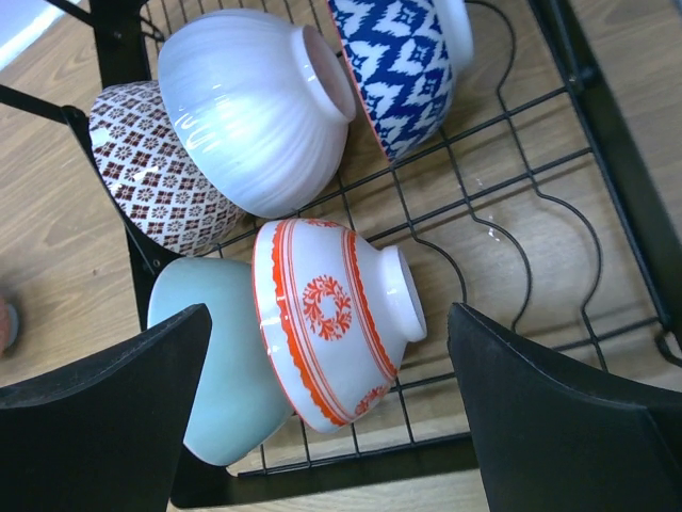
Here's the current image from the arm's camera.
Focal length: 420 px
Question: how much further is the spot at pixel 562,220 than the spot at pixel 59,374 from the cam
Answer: Roughly 15 centimetres.

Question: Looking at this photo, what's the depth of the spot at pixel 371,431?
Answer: I'd say 27 centimetres.

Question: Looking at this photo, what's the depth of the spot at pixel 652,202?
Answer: I'd say 17 centimetres.

